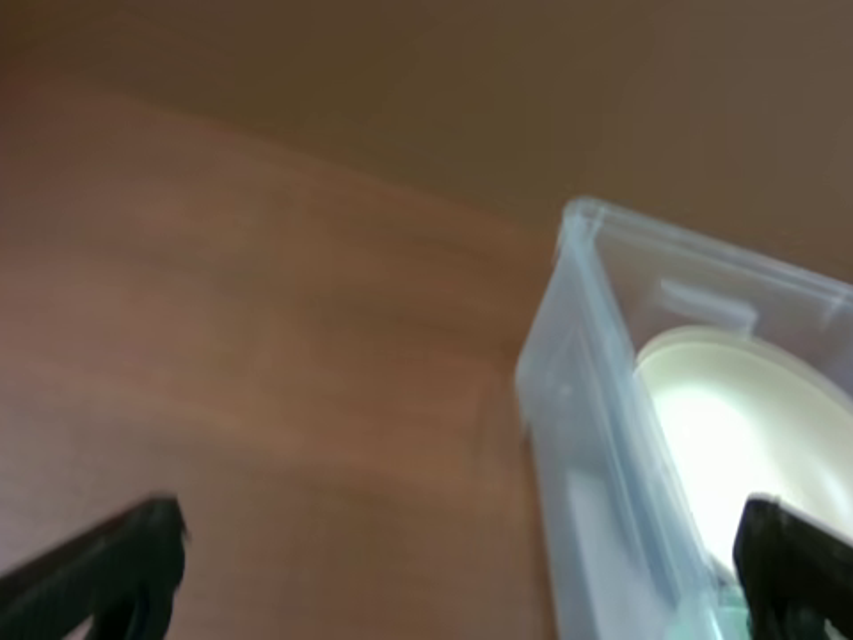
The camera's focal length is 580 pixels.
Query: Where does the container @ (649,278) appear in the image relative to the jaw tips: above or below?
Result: above
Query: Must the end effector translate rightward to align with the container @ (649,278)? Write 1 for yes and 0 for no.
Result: 1
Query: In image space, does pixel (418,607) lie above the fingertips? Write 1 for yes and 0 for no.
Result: 0
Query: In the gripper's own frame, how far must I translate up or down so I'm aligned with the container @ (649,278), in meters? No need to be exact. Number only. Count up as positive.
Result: -0.09
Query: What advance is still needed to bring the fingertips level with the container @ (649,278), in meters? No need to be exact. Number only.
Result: 0.33
